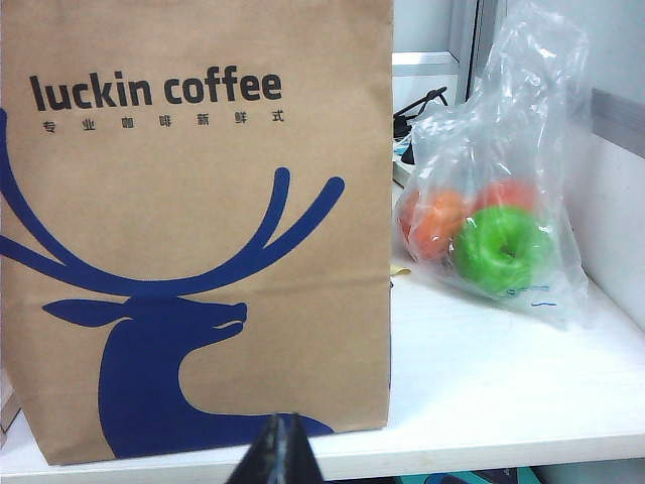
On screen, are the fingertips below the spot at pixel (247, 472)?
no
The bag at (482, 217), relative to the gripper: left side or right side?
right
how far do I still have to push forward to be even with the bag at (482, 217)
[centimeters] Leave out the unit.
28
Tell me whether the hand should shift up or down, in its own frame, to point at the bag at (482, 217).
down
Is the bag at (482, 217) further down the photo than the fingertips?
no
